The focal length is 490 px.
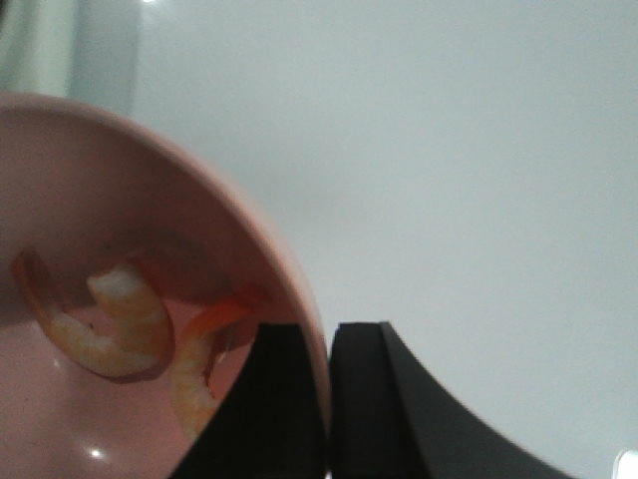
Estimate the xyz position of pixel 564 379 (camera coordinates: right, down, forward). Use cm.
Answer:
(14.2, 8.9, 28.9)

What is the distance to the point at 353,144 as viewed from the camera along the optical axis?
0.28 metres

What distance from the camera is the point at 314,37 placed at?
0.913 ft

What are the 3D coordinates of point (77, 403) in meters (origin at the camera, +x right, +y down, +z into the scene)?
(-0.079, 0.056, 0.159)

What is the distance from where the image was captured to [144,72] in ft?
0.87

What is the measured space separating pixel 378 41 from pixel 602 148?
15.2 cm

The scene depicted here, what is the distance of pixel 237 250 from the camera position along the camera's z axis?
0.16 metres

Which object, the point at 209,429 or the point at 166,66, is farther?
the point at 166,66

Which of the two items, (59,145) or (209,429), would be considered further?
(59,145)

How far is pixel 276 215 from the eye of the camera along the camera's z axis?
0.27m

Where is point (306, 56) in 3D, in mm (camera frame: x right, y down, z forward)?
(-9, -98, 278)

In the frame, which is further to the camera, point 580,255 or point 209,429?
point 580,255

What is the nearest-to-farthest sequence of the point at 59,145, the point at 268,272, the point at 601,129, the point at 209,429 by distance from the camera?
the point at 209,429 → the point at 59,145 → the point at 268,272 → the point at 601,129

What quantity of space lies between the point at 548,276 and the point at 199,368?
0.22m

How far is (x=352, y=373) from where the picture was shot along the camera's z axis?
92mm

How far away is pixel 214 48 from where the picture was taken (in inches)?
10.65

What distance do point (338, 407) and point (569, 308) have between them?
253mm

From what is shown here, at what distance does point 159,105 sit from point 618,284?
0.29 metres

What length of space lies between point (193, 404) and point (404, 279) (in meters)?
0.15

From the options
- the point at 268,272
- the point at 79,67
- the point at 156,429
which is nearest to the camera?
the point at 156,429

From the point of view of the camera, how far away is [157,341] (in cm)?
16.3

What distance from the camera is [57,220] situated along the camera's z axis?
14.9 centimetres
